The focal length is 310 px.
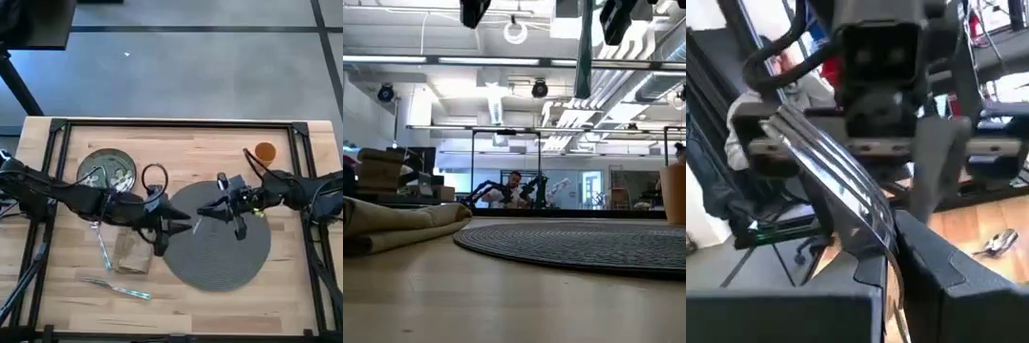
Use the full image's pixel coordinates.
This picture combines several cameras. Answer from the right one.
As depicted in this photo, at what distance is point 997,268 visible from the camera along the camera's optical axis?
44.3 cm

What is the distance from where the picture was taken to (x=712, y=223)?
105.90 inches

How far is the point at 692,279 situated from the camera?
2.318 metres

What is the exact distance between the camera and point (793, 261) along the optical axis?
2046mm

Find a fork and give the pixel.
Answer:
(836, 181)

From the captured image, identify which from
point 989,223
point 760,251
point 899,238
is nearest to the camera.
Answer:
point 899,238

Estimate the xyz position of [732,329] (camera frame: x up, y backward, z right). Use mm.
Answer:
(-17, -34, -14)

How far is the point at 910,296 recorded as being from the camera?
0.265 feet

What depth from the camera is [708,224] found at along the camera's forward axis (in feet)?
8.764

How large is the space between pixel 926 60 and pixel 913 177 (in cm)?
7.0

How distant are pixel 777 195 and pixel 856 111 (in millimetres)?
1669

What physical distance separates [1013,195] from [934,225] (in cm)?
16.0

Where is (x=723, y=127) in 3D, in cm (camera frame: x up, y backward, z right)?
(37.0, -265.4, -114.2)

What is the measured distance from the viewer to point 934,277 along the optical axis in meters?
0.063

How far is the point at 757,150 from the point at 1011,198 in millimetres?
525

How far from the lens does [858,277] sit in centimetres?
6.1

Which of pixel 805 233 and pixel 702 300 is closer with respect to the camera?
pixel 702 300

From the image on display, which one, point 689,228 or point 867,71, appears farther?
point 689,228
